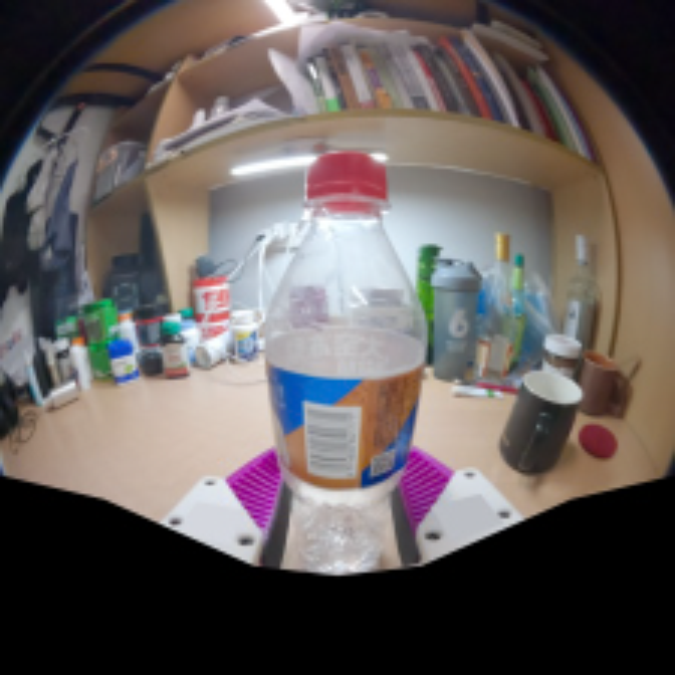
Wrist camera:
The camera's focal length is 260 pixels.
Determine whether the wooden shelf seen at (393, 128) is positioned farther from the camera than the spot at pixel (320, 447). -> Yes
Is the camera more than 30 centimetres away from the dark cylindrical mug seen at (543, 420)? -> No
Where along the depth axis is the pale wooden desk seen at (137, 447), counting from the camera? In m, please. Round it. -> 0.24 metres
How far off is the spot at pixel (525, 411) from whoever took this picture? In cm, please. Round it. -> 22 centimetres
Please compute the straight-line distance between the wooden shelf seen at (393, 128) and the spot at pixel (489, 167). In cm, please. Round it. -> 31 centimetres
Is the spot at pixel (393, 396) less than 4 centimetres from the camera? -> No
